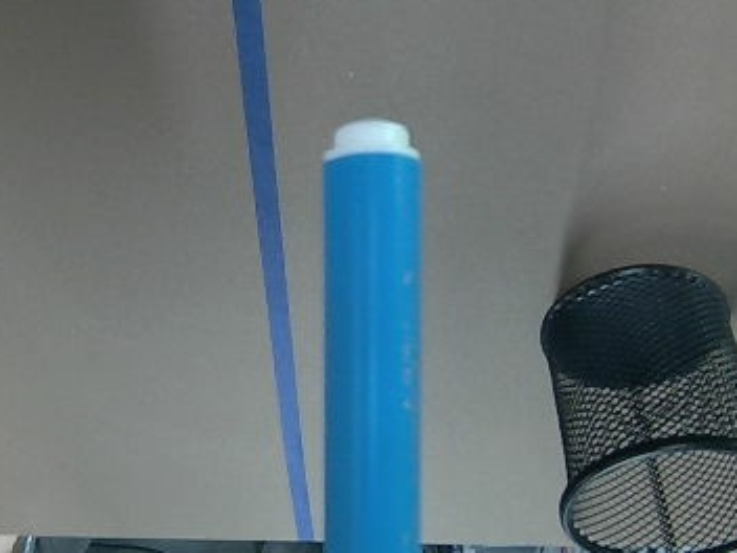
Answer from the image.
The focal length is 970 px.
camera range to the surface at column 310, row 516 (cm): 56.8
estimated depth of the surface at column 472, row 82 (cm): 35.9
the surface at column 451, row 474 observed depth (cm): 53.5
